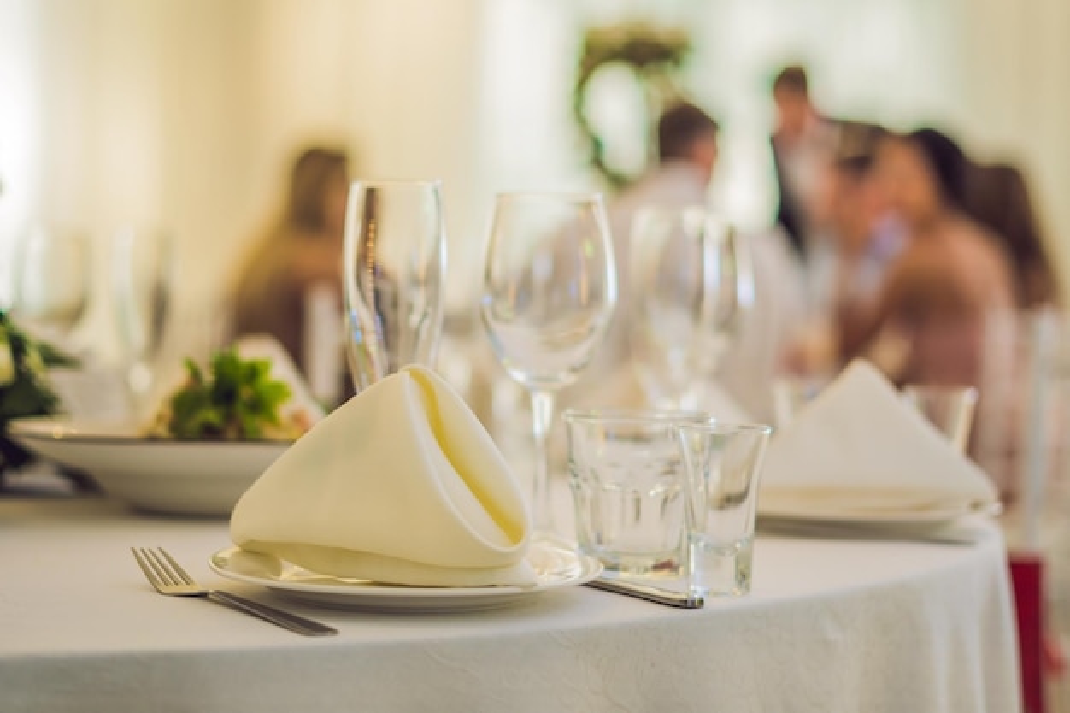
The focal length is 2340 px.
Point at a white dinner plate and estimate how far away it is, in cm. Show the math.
Position in the image: (404, 597)
Edge pixels: (209, 563), (595, 577)
Size in pixels = √((595 - 209)² + (577 - 563)²) = 386 px
True size ≈ 20.2 cm
Depth = focal length × true size / size in pixels = 2340 × 20.2 / 386 = 122.5 cm
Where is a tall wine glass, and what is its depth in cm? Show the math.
Position in the image: (546, 303)
Edge pixels: (539, 529), (552, 194)
Size in pixels = √((552 - 539)² + (529 - 194)²) = 335 px
True size ≈ 21.4 cm
Depth = focal length × true size / size in pixels = 2340 × 21.4 / 335 = 149.5 cm
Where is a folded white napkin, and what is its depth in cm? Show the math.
Position in the image: (392, 493)
Edge pixels: (245, 493), (522, 500)
Size in pixels = √((522 - 245)² + (500 - 493)²) = 277 px
True size ≈ 14.8 cm
Depth = focal length × true size / size in pixels = 2340 × 14.8 / 277 = 125.0 cm
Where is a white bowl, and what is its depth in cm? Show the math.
Position in the image: (151, 462)
Edge pixels: (7, 431), (253, 479)
Size in pixels = √((253 - 7)² + (479 - 431)²) = 251 px
True size ≈ 16.9 cm
Depth = focal length × true size / size in pixels = 2340 × 16.9 / 251 = 157.6 cm
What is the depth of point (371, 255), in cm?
144.0
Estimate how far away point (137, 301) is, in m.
2.021
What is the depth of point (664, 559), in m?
1.354
